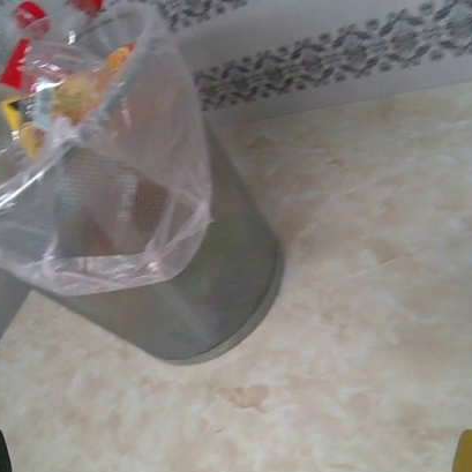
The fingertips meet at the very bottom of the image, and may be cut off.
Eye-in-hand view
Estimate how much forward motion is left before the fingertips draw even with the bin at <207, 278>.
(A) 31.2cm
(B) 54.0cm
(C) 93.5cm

(A)

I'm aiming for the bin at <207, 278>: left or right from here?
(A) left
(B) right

(A)

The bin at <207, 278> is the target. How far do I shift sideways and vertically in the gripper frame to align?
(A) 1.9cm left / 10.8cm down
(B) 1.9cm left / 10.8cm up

(A)

